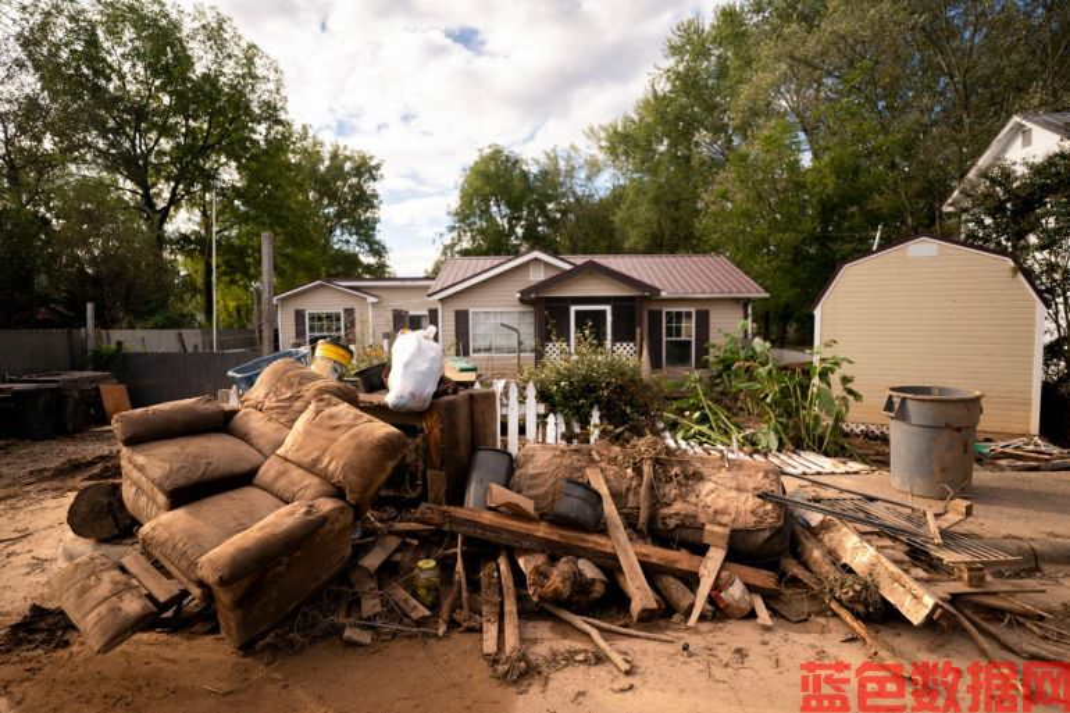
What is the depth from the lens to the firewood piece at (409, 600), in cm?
353.7
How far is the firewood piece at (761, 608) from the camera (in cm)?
352.1
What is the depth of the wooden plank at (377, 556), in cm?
391.8
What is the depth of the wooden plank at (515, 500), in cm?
397.7
